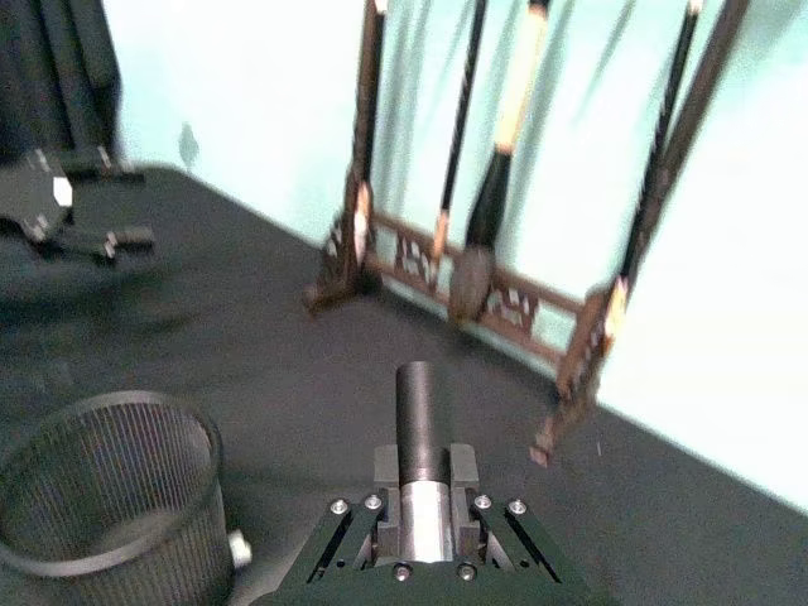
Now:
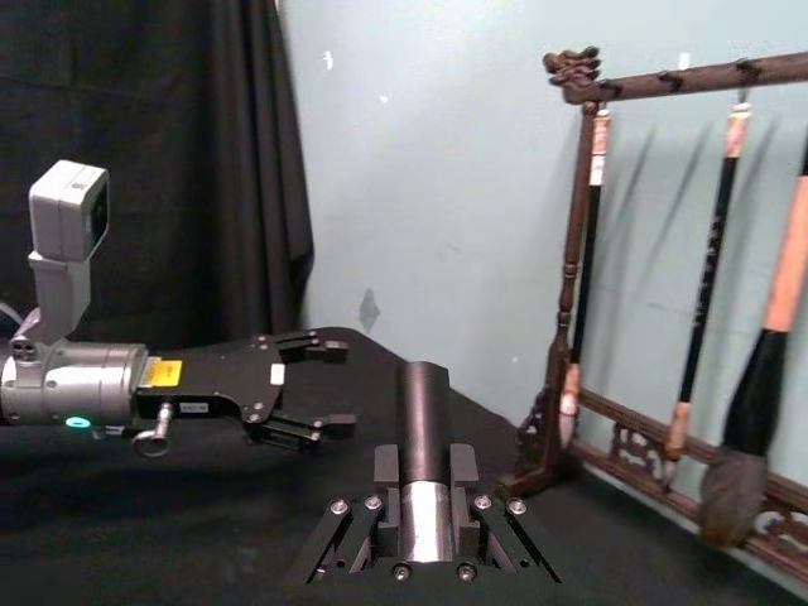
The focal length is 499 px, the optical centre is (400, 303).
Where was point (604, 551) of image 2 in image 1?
[386, 341]
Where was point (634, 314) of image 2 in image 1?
[422, 146]
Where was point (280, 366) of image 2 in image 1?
[68, 186]
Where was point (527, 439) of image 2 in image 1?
[328, 258]
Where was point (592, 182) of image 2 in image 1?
[379, 9]
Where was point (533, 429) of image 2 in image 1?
[333, 248]
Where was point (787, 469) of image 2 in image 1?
[517, 267]
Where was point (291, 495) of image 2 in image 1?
[104, 318]
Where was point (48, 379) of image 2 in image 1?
out of view
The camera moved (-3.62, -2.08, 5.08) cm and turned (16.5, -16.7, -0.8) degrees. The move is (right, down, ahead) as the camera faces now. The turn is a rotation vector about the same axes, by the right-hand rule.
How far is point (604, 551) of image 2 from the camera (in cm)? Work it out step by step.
In image 1: (386, 341)
Lens distortion: small
Corrected for the turn = (386, 341) rotated by (-16.5, 16.7, 0.8) degrees = (538, 499)
Parallax in x = 538 - 604 = -66 px
Pixels from centre = 538 - 400 = 138 px
Depth = (focal length * move right - pixels from centre * move ahead) / parallax = (499 * (-3.62) - 138 * 5.08) / (-66) = (-1806.38 - 701.04) / (-66) = -2507.42 / (-66) = 38.0 cm
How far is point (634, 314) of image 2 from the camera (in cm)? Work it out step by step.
In image 1: (422, 146)
Lens distortion: small
Corrected for the turn = (422, 146) rotated by (-16.5, 16.7, 0.8) degrees = (571, 292)
Parallax in x = 571 - 634 = -63 px
Pixels from centre = 571 - 400 = 171 px
Depth = (focal length * move right - pixels from centre * move ahead) / parallax = (499 * (-3.62) - 171 * 5.08) / (-63) = (-1806.38 - 868.68) / (-63) = -2675.06 / (-63) = 42.5 cm
